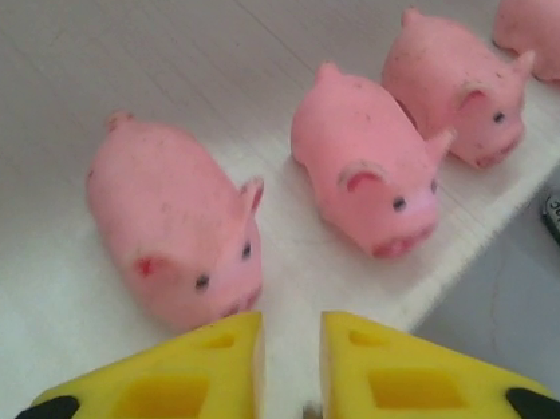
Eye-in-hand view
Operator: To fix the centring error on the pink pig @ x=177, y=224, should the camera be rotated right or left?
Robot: Left
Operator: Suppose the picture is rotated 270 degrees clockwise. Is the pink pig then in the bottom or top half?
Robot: Bottom
